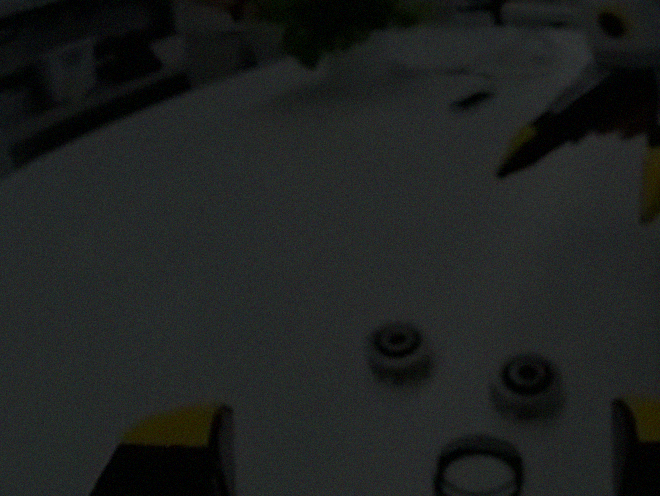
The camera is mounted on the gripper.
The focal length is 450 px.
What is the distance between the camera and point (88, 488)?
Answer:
226 millimeters
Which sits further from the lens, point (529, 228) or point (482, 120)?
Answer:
point (482, 120)
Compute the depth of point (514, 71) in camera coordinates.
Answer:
954 millimeters
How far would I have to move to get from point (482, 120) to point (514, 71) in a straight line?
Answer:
406 millimeters
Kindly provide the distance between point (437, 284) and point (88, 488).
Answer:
298 millimeters
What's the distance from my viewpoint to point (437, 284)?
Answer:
350 millimeters
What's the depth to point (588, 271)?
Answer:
322 millimeters
